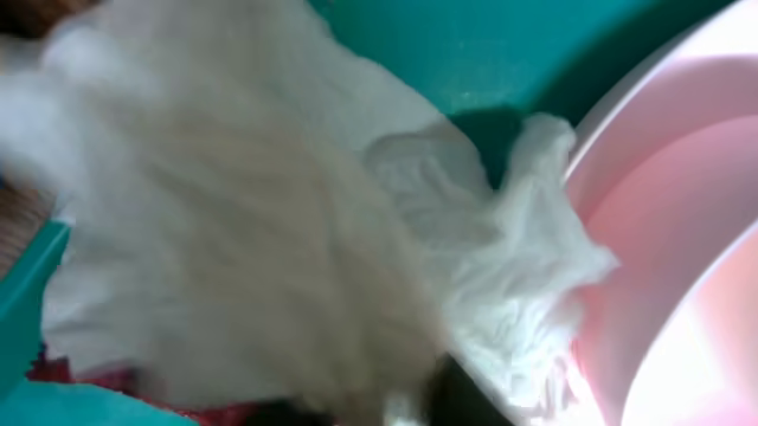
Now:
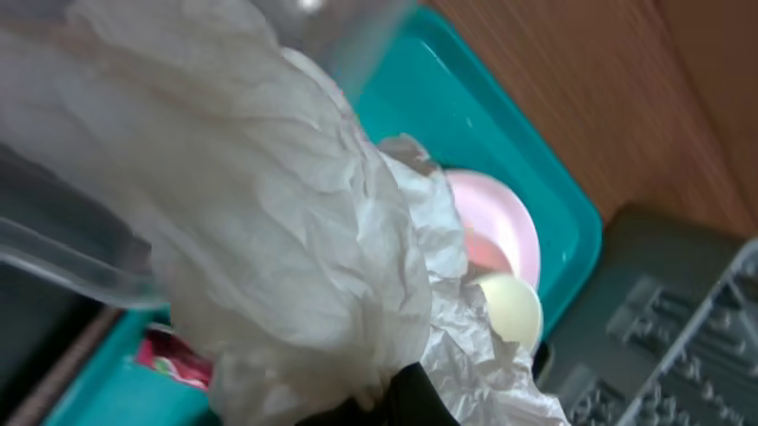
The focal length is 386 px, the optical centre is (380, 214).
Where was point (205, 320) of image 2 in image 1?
moved
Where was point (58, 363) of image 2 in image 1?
out of view
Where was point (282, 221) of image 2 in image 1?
moved
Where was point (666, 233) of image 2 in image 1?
out of view
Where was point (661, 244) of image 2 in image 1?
out of view
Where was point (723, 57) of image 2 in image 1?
out of view
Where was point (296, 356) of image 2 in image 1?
moved
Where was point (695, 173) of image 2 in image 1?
out of view
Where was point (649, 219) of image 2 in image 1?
out of view
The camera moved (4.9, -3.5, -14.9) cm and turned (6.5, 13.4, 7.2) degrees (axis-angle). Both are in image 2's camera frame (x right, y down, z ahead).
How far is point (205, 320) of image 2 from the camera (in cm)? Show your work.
Same point in image 1: it moved, so can't triangulate
Depth ≈ 8.5 cm
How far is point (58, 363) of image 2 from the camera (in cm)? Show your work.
Same point in image 1: out of view, so can't triangulate
Depth ≈ 22.1 cm
